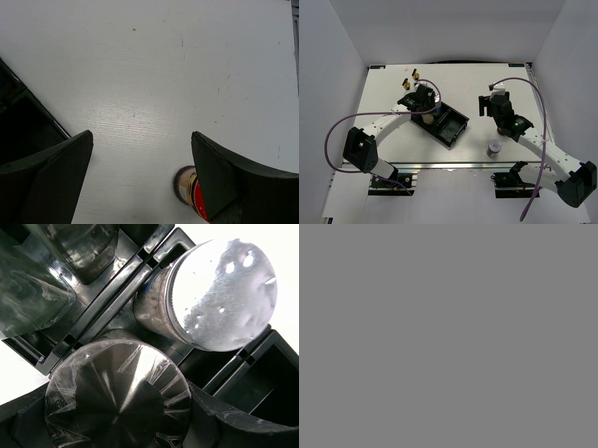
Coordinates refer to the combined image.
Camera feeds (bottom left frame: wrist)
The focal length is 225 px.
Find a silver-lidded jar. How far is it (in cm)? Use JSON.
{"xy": [117, 413], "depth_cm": 10.3}
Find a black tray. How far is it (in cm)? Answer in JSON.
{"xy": [103, 294], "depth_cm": 17.8}
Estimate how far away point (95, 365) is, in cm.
10.0
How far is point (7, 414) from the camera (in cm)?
8.2
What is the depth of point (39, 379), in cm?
26.3
